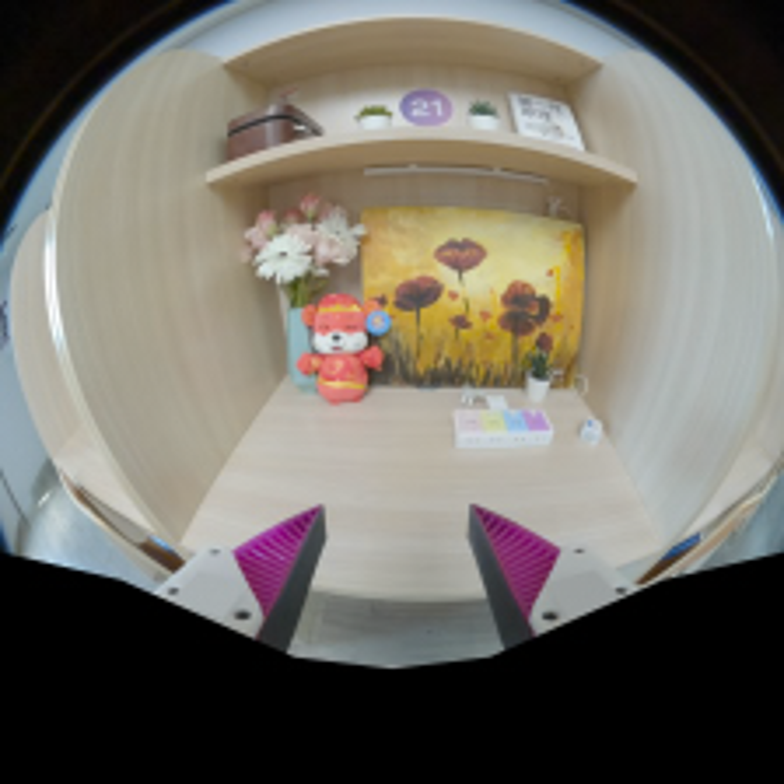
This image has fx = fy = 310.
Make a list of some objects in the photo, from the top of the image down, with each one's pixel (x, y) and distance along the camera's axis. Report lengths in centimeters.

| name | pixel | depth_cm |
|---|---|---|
| pink and white flowers | [295, 250] | 52.1 |
| poppy flower painting | [470, 292] | 60.7 |
| blue vase | [299, 337] | 63.4 |
| red plush toy | [341, 358] | 62.0 |
| small potted plant | [537, 379] | 62.0 |
| white pill organizer box | [474, 428] | 51.3 |
| small white cube | [593, 428] | 50.4 |

